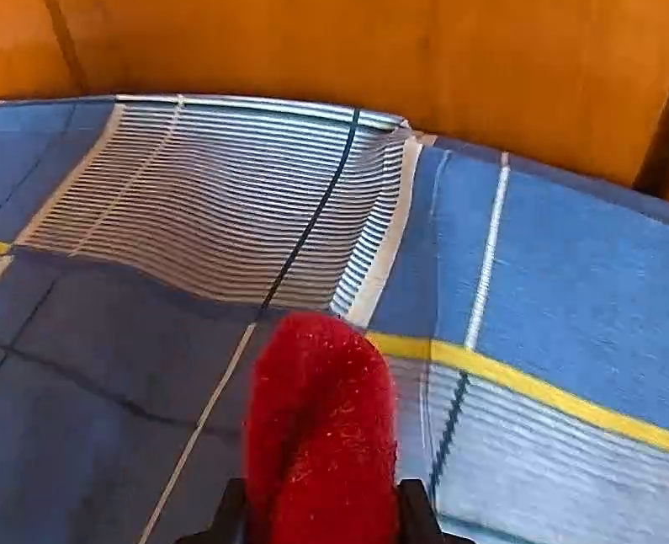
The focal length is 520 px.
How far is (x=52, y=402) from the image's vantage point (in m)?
0.161

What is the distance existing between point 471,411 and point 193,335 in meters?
0.099

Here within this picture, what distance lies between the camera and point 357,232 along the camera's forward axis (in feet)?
0.659

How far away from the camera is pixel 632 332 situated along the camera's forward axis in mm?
164

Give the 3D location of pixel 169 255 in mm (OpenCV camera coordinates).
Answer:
(-67, -8, 205)

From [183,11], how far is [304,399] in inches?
9.97

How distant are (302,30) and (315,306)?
0.164 meters

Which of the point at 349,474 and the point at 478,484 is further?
the point at 478,484

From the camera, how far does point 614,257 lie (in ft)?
0.595

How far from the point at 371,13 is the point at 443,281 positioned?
0.494ft

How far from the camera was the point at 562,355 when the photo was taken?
157 millimetres

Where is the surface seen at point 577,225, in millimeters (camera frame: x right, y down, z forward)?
(95, -21, 189)

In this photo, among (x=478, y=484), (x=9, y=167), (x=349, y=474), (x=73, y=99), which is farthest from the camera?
(x=73, y=99)

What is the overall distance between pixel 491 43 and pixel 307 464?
0.709 feet

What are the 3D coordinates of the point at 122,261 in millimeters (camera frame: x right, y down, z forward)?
(-88, -6, 203)

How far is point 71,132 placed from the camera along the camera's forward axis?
0.888 feet

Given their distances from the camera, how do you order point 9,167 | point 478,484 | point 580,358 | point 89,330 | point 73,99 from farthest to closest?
point 73,99, point 9,167, point 89,330, point 580,358, point 478,484

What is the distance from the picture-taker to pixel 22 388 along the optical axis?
0.537 feet

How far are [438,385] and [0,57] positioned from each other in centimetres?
41.0

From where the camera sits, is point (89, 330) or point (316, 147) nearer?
point (89, 330)

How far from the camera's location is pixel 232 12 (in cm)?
26.2

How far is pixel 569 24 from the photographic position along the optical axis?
20.6 centimetres

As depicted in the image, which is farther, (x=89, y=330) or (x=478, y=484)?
(x=89, y=330)
